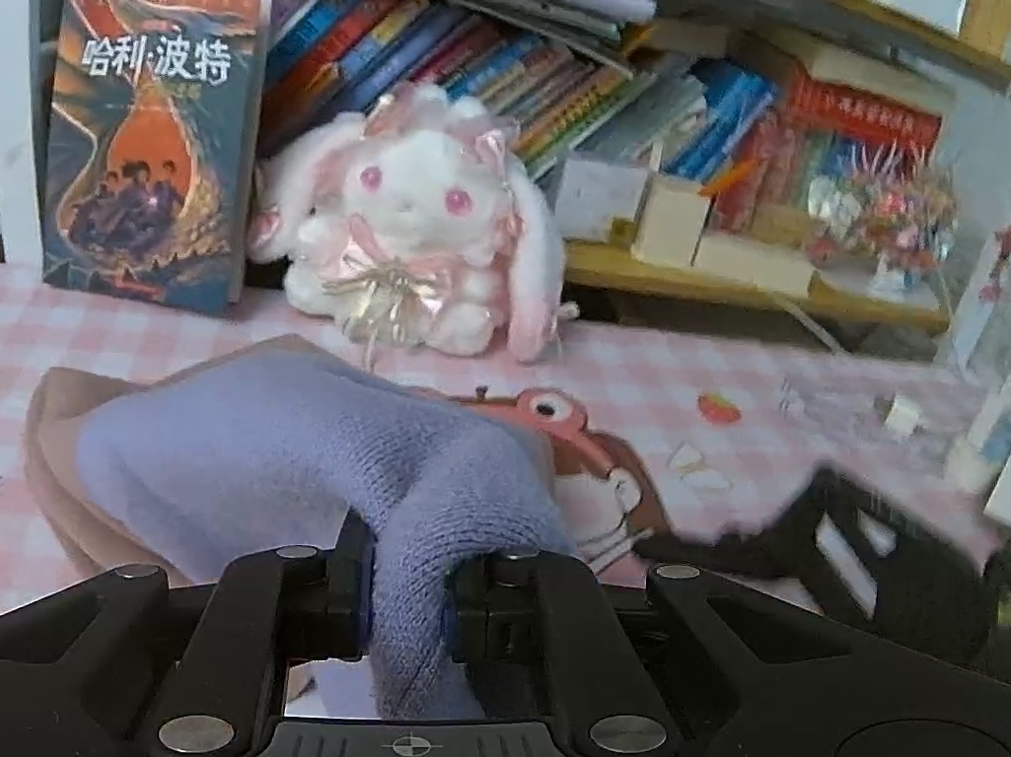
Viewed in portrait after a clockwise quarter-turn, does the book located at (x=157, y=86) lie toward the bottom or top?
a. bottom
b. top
b. top

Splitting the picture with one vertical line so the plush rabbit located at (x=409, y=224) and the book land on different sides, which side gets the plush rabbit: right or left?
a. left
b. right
b. right

